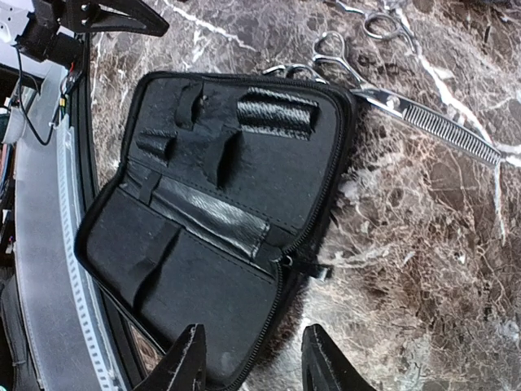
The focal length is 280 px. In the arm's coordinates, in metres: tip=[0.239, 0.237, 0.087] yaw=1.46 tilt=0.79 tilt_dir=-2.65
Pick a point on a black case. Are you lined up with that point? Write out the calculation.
Black case: at (203, 232)
Where the gripper would land if lowered vertically: (316, 301)
Error right in the picture ≈ -0.080 m
Error up in the picture ≈ 0.044 m
Picture right, in the arm's axes = (cos(yaw), sin(yaw)) = (cos(1.46), sin(1.46)) = (0.111, 0.994)
Picture up, in the arm's axes = (-sin(yaw), cos(yaw)) = (-0.994, 0.111)
Move = error right × picture right + error up × picture up = -0.080 × (0.111, 0.994) + 0.044 × (-0.994, 0.111) = (-0.053, -0.075) m
New position = tip + move = (0.239, 0.237) + (-0.053, -0.075) = (0.186, 0.162) m
Distance to move = √((-0.053)² + (-0.075)²) = 0.092 m
Lined up (within 0.02 m)? 0.092 ≥ 0.02, so no
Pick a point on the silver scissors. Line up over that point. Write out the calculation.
Silver scissors: at (404, 109)
Where the gripper would land if lowered vertically: (316, 301)
Error right in the picture ≈ 0.062 m
Error up in the picture ≈ 0.111 m
Picture right, in the arm's axes = (cos(yaw), sin(yaw)) = (cos(1.46), sin(1.46)) = (0.111, 0.994)
Picture up, in the arm's axes = (-sin(yaw), cos(yaw)) = (-0.994, 0.111)
Move = error right × picture right + error up × picture up = 0.062 × (0.111, 0.994) + 0.111 × (-0.994, 0.111) = (-0.103, 0.074) m
New position = tip + move = (0.239, 0.237) + (-0.103, 0.074) = (0.136, 0.311) m
Distance to move = √((-0.103)² + 0.074²) = 0.127 m
Already lined up (within 0.02 m)? 0.127 ≥ 0.02, so no
